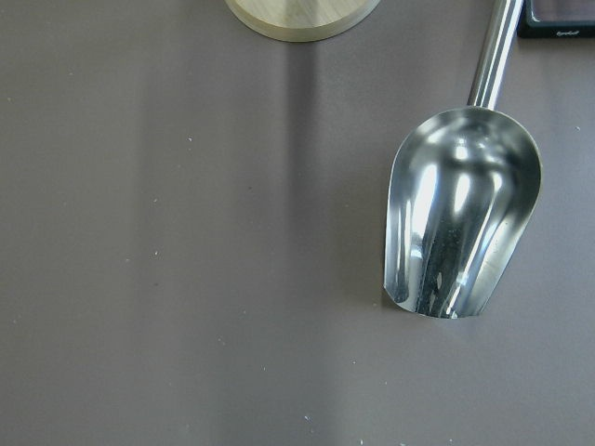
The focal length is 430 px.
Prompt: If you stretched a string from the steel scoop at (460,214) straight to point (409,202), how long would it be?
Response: 0.037 m

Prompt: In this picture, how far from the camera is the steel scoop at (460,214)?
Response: 0.304 m

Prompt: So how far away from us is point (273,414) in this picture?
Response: 0.318 m

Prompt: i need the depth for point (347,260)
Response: 0.326 m

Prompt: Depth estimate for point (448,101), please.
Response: 0.333 m

